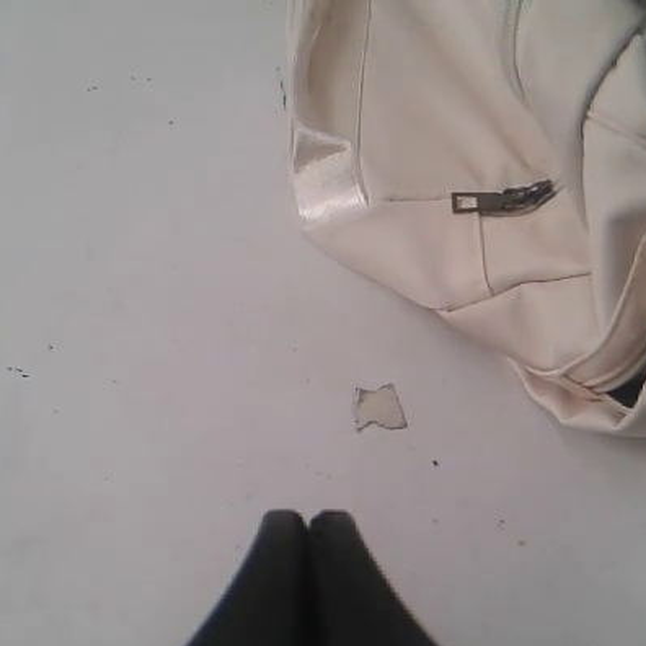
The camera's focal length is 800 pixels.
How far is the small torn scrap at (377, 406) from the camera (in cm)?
32.7
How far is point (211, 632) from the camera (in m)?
0.08
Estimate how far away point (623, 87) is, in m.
0.23
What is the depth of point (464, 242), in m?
0.33
